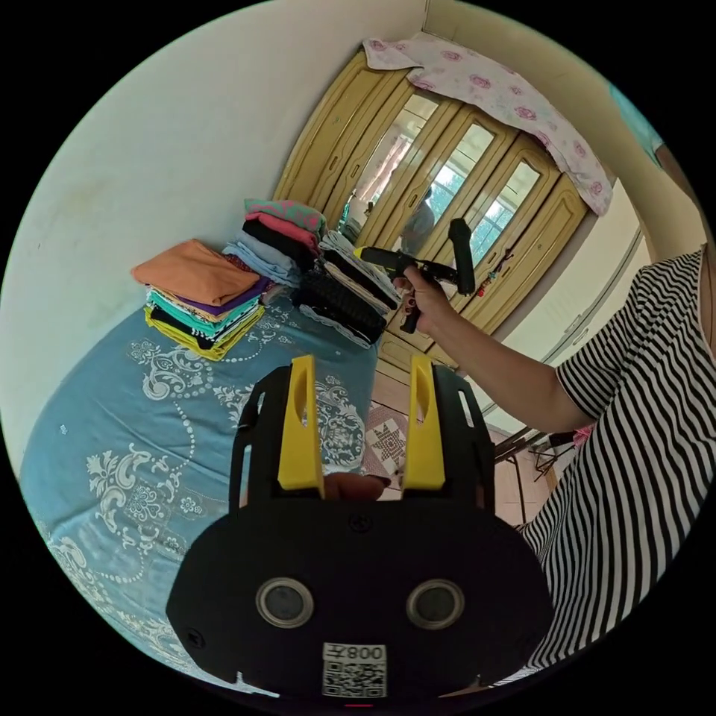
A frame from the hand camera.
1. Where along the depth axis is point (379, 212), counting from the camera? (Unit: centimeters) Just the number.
136.5
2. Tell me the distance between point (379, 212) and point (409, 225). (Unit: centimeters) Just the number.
26.0
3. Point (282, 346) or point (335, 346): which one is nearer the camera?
point (282, 346)
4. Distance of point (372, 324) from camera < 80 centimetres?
no
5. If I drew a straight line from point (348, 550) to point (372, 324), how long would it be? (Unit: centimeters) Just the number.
114.7
